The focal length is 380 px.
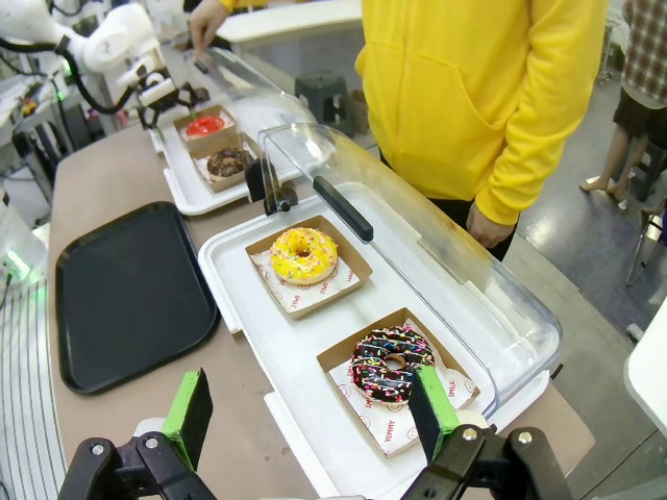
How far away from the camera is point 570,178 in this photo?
2.112 meters

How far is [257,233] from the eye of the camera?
1.916 ft

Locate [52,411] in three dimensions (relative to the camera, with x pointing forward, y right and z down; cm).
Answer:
(50.2, -50.6, 27.8)

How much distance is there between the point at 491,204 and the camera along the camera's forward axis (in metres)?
0.517

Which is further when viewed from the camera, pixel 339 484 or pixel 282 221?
pixel 282 221

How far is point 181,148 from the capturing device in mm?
804

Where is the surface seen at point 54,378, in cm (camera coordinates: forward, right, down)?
(42.6, -41.0, 17.8)

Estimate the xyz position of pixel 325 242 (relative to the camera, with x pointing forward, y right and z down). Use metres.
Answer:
(0.532, -0.012, -0.022)

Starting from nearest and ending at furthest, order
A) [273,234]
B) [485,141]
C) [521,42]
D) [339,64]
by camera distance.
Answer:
1. [521,42]
2. [485,141]
3. [273,234]
4. [339,64]

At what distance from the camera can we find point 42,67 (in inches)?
55.89

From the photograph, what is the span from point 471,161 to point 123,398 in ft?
1.924

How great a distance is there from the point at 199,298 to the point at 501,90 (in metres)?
0.507

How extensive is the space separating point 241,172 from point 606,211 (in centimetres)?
219.8

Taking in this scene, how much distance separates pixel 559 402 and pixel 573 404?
3.508 ft

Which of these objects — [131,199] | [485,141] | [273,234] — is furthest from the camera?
[131,199]

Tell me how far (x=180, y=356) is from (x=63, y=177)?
70.1 centimetres

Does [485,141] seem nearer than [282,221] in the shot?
Yes

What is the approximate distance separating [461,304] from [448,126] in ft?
0.954

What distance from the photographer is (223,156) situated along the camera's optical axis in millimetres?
715

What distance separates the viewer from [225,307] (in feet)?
1.575

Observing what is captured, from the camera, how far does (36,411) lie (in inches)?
19.59

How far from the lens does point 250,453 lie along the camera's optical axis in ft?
1.224

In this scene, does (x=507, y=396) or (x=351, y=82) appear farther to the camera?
(x=351, y=82)
